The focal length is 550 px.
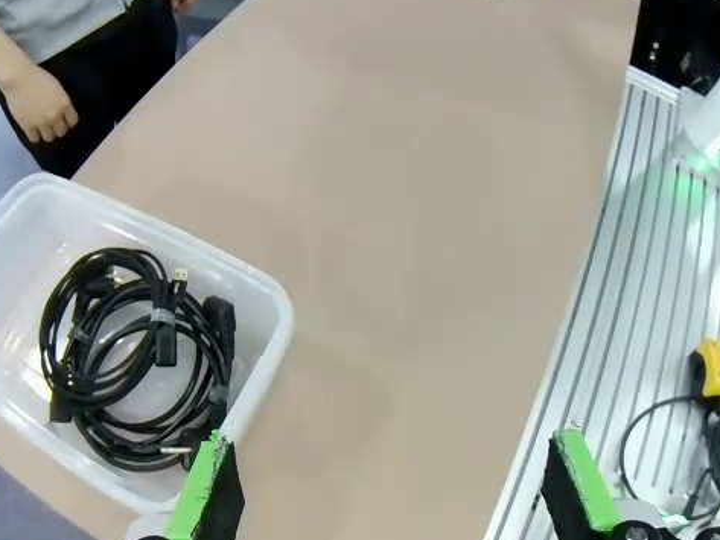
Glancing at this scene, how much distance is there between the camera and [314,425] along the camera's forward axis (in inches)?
19.46

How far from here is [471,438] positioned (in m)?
0.492

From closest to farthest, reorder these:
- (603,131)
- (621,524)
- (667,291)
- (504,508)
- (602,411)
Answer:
(621,524) < (504,508) < (602,411) < (603,131) < (667,291)

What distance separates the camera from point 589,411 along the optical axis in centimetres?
65.7

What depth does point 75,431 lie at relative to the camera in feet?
1.524

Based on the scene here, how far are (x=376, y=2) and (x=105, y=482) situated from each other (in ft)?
2.533

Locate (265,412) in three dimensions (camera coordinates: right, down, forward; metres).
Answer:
(-0.089, 0.132, 0.498)

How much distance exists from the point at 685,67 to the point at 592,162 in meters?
1.690

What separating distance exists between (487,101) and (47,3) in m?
0.663

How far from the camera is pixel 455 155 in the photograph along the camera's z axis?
0.660m

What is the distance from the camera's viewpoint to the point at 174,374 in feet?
1.654

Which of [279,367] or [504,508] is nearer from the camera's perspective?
[279,367]

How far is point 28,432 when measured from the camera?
0.364m

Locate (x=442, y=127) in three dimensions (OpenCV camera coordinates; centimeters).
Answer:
(10.3, -18.3, 68.2)

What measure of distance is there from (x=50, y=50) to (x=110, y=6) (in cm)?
12.0

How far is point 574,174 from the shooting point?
2.153ft

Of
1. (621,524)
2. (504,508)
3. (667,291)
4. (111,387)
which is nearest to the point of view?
(621,524)

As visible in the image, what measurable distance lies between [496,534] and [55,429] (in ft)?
1.630

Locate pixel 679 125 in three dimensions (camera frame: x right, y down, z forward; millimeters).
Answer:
(611, -290, 919)

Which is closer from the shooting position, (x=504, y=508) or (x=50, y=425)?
(x=50, y=425)

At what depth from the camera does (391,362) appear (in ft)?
1.731

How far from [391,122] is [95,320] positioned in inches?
16.57

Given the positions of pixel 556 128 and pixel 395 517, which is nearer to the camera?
pixel 395 517
